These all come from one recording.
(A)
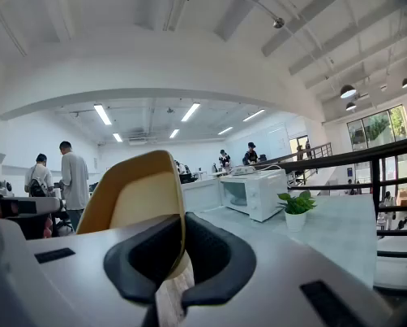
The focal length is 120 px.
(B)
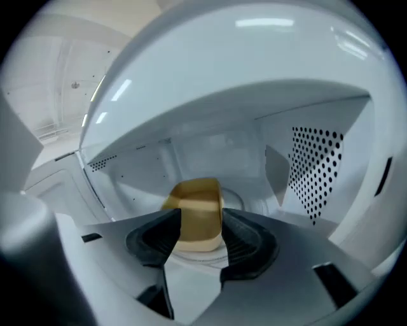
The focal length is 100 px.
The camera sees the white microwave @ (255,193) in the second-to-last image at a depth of 2 ft.
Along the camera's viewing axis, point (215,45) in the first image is 6 ft out.
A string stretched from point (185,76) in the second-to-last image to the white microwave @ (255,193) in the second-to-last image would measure 6 ft.
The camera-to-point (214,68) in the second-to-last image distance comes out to 6 ft.
